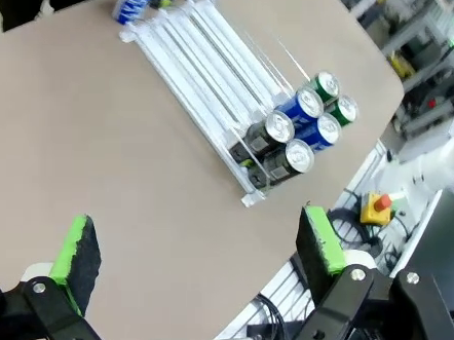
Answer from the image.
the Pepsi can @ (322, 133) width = 4.6 centimetres.
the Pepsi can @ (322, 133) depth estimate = 55.2 centimetres.
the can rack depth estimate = 70.2 centimetres.
